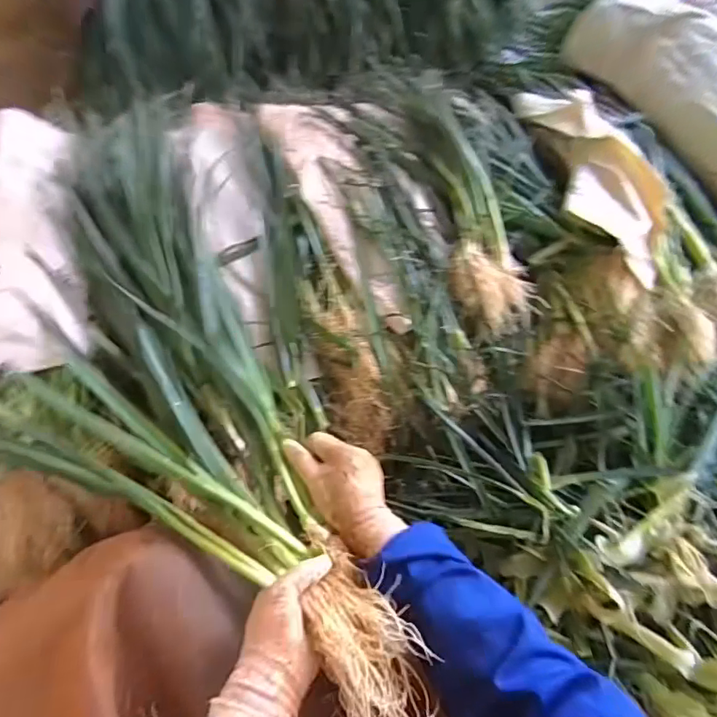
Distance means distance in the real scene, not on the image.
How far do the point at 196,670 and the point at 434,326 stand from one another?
0.471 meters

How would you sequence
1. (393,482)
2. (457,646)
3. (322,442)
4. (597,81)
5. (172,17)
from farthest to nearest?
(172,17)
(597,81)
(393,482)
(322,442)
(457,646)

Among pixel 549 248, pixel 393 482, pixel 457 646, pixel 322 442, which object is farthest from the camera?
pixel 549 248

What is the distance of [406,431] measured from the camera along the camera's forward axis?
675mm

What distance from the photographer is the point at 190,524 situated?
1.634 ft

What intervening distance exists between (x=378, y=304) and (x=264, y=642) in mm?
440

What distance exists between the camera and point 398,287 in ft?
2.308

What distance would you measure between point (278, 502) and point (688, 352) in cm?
60.2

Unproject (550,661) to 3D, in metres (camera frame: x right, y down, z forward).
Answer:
(0.150, 0.236, 0.376)

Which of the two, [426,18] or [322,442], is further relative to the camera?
[426,18]

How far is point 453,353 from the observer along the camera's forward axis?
0.665 metres

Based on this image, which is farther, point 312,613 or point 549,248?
point 549,248

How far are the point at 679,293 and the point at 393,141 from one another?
0.526m

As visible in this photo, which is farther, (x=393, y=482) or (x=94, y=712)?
(x=393, y=482)

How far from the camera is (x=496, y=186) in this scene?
77.4cm

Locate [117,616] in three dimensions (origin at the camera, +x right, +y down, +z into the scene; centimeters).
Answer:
(-22.2, 23.8, 44.4)

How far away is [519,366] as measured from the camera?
710mm

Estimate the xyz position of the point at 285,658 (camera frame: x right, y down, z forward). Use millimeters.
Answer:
(-58, 240, 387)

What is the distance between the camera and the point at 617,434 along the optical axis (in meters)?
0.708

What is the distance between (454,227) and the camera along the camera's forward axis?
758mm

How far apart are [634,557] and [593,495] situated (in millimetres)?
90

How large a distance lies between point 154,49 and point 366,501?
128.8 centimetres

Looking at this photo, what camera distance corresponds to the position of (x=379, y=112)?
2.976ft
